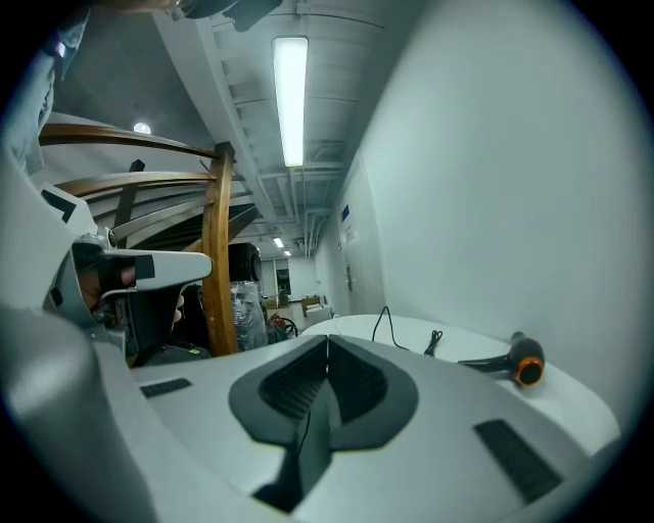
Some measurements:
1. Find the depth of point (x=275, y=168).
170.0 cm
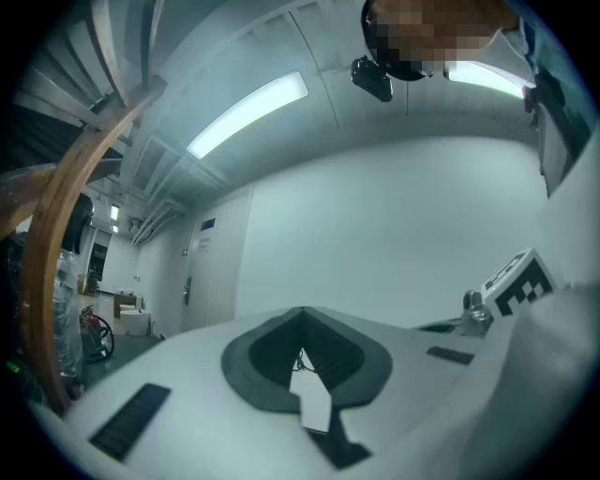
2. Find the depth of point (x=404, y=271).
59.2 cm
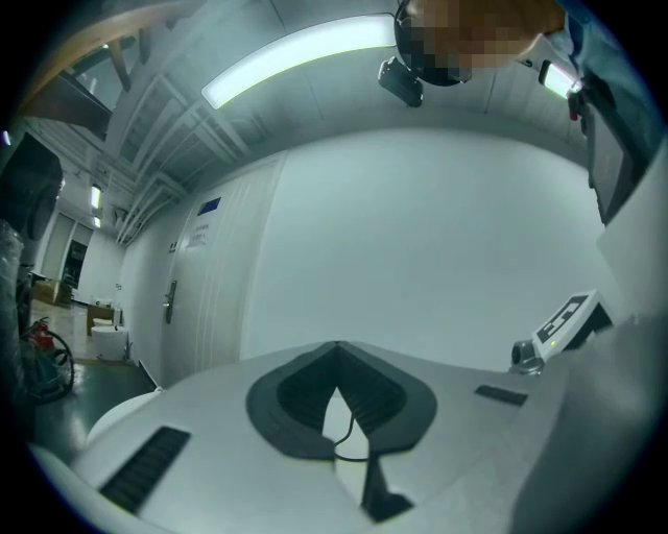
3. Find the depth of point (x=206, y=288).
73.0 cm
